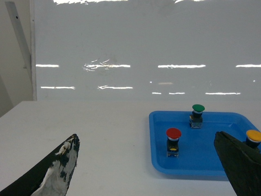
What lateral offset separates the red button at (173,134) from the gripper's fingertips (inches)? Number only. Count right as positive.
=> +3.6
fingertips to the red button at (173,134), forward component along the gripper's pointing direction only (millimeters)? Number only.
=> 238
